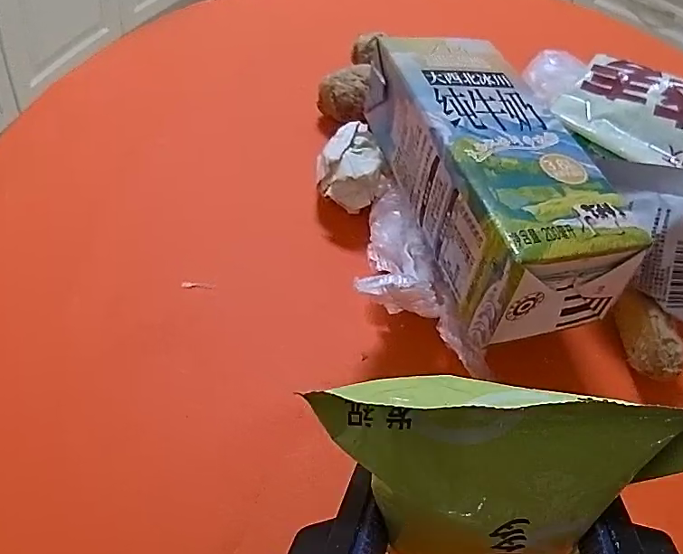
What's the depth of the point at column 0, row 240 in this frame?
26.3 centimetres.

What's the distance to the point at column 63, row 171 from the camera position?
29.5 centimetres.

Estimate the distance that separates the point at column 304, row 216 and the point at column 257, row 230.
2.4 centimetres.

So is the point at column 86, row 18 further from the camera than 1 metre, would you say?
Yes.

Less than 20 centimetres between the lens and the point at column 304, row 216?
No.

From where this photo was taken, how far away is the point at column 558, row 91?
24.3 centimetres.

